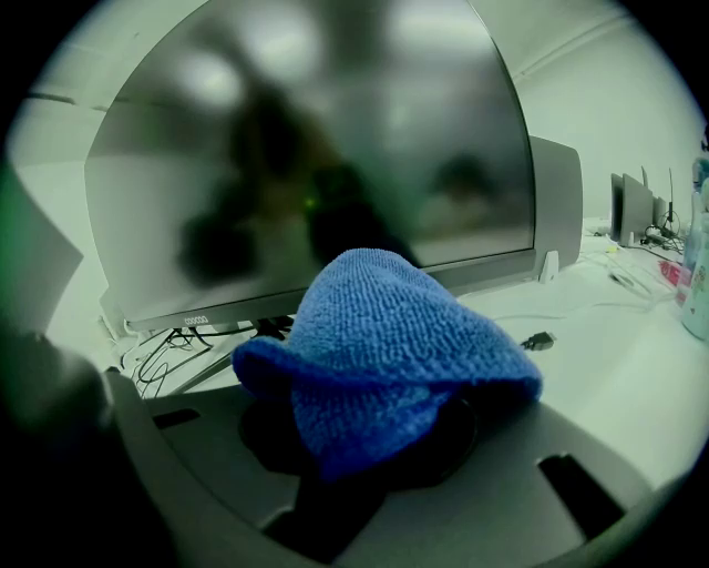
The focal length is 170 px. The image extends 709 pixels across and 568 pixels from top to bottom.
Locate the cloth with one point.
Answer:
(377,343)

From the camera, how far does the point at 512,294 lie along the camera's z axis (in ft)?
0.687

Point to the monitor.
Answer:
[321,166]
